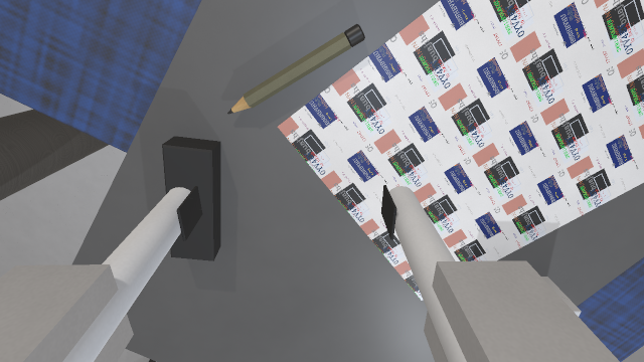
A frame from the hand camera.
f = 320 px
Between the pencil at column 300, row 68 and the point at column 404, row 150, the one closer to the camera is the pencil at column 300, row 68.
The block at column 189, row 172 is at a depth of 22.3 centimetres.
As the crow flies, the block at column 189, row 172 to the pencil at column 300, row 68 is 10.4 centimetres.
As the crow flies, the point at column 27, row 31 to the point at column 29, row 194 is 143.5 centimetres.
